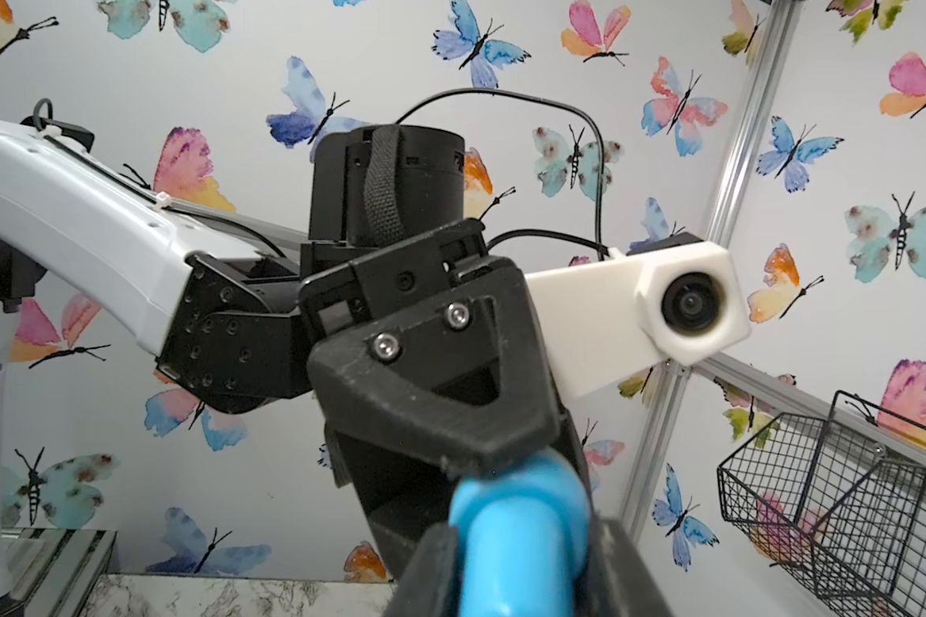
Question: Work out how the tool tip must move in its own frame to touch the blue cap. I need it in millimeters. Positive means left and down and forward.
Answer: [-1, -19, -8]

